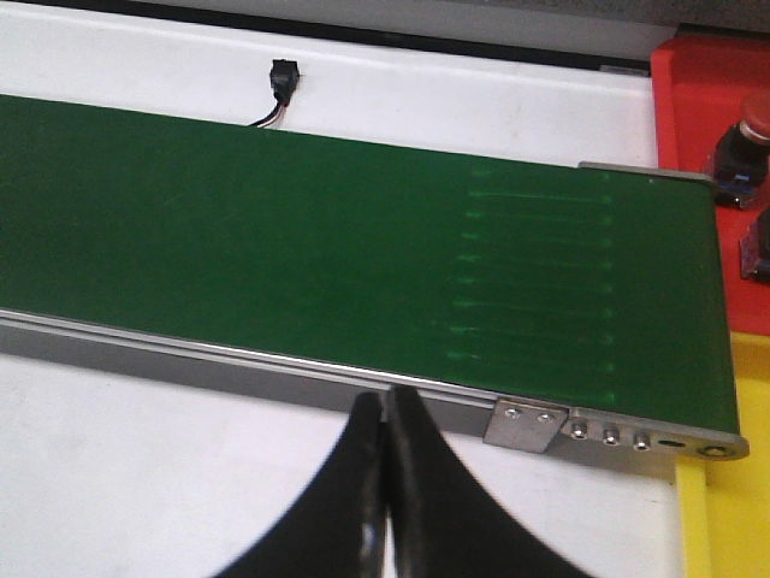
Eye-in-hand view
Operator: Is the target, the yellow tray @ column 723, row 494, left or right of where the fingers are?
Robot: Right
Operator: Give me the range from the camera to the yellow tray @ column 723, row 494. I need it in cm. A rough figure will do.
Robot: 32 cm
Operator: Relative to the claw's center line in the wrist camera, how far up or down is the yellow tray @ column 723, row 494, in cm? A rough figure will do.
Robot: Down 15 cm
